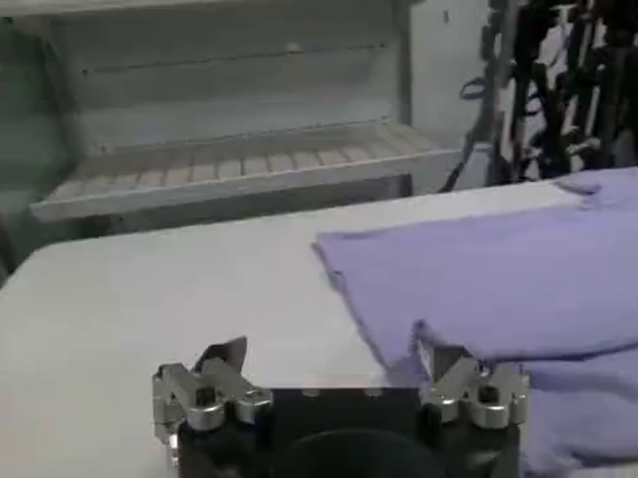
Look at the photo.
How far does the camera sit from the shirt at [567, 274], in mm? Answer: roughly 374 mm
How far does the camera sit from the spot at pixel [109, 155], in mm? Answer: roughly 1137 mm
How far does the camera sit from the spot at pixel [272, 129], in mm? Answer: roughly 1225 mm
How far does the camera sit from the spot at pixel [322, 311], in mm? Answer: roughly 350 mm
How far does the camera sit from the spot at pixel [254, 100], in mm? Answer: roughly 1183 mm
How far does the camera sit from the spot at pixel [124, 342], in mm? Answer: roughly 327 mm
